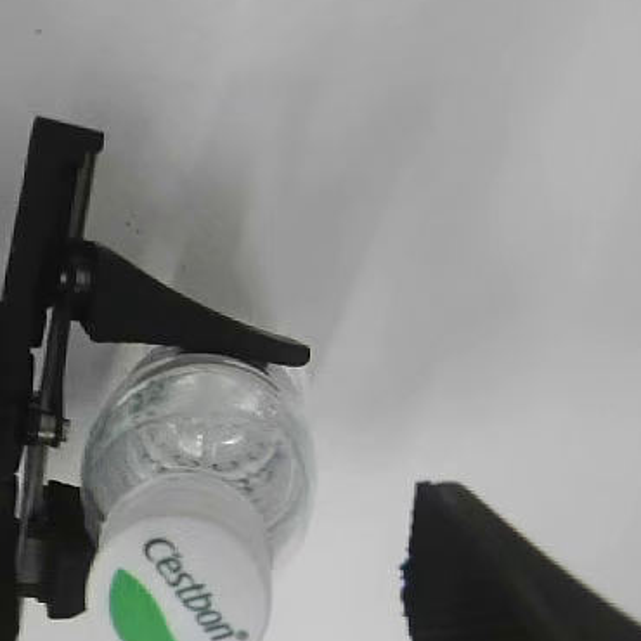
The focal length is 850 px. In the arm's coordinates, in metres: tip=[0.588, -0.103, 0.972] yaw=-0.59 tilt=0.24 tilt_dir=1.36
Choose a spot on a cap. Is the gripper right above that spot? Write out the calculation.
Cap: at (181, 596)
Spot straight below the gripper: (229, 482)
Offset right in the picture ≈ -0.007 m
Offset up in the picture ≈ -0.017 m
Picture right, in the arm's axes = (cos(yaw), sin(yaw)) = (cos(-0.59), sin(-0.59)) = (0.831, -0.556)
Picture up, in the arm's axes = (-sin(yaw), cos(yaw)) = (0.556, 0.831)
Move = offset right · picture right + offset up · picture up = -0.007 · (0.831, -0.556) + (-0.017) · (0.556, 0.831) = (-0.015, -0.010) m
Target = tip + move = (0.588, -0.103) + (-0.015, -0.010) = (0.573, -0.113) m
Distance to move = √((-0.015)² + (-0.010)²) = 0.018 m
Lined up (within 0.02 m)? 0.018 < 0.02, so yes
